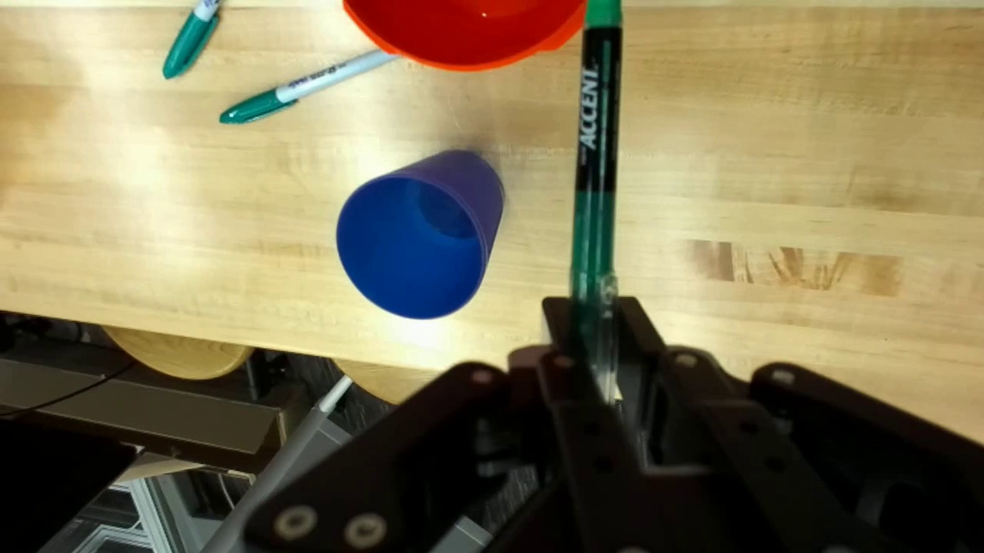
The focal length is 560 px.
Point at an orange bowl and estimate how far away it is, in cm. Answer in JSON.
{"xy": [463, 35], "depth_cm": 30.5}
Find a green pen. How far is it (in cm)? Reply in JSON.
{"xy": [593, 273], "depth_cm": 15.1}
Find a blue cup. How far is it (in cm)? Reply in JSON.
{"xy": [418, 220], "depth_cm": 38.5}
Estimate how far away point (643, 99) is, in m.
0.326
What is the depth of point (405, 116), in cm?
36.3
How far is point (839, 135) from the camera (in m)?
0.311
